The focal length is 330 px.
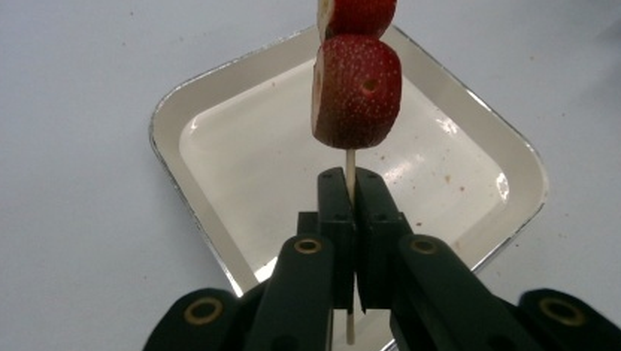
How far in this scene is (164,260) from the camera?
14.1 cm

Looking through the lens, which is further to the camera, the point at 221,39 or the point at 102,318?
the point at 221,39

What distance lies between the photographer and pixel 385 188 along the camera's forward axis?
8.9cm

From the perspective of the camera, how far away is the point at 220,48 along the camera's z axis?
0.201m

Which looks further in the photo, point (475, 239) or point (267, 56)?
point (267, 56)

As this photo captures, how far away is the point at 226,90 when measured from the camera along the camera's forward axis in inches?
6.90

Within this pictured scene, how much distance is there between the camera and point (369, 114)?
0.077 meters

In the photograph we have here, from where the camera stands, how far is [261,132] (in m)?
0.170

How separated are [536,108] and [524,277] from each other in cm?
10.7

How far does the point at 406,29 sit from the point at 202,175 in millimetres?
167

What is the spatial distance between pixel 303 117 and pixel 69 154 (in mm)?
120

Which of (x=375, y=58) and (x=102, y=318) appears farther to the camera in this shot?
(x=102, y=318)

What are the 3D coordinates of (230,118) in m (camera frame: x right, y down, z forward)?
(-0.043, -0.030, 0.173)

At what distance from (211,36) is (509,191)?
0.194m

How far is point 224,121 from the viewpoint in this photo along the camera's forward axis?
172mm

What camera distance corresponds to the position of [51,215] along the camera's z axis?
14.7 centimetres

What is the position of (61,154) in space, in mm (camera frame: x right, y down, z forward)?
(-124, -10, 162)
